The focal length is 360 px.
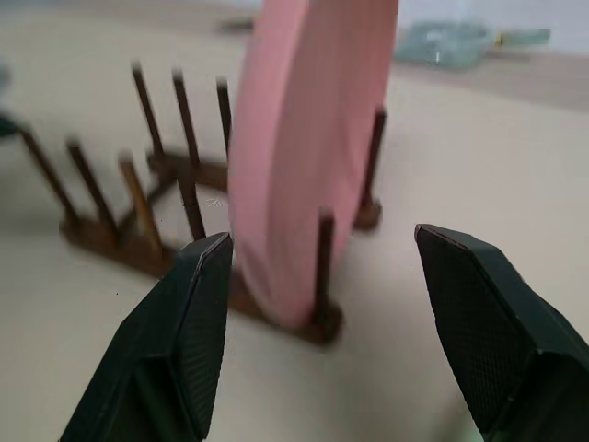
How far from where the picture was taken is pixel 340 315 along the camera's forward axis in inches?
8.13

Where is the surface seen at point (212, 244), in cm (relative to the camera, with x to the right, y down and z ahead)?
(-1.8, 0.6, 8.7)

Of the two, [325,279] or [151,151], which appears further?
[151,151]

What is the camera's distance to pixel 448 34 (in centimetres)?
51.1

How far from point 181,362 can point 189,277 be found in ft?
0.06

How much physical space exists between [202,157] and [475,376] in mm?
321

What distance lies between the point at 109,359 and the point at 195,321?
0.051ft

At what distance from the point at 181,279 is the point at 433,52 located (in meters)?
0.53

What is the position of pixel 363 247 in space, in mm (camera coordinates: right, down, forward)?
(52, 19, 259)

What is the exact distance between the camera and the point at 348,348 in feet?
0.68

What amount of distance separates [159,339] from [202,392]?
0.74 inches

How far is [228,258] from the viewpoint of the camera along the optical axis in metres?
0.10

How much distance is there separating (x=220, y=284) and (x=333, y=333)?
140 mm

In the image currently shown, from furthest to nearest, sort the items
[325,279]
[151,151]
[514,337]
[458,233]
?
1. [151,151]
2. [325,279]
3. [458,233]
4. [514,337]

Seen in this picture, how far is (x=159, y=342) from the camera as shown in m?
0.06

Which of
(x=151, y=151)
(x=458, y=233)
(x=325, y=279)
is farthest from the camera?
(x=151, y=151)

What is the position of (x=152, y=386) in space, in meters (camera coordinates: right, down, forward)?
(-0.023, 0.028, 0.060)

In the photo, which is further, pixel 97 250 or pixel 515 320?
pixel 97 250

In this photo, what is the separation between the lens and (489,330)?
0.221 ft

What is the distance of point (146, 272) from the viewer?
9.56 inches

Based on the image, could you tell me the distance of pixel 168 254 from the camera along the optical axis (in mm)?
242

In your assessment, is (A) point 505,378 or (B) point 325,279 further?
(B) point 325,279

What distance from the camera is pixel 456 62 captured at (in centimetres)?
48.6
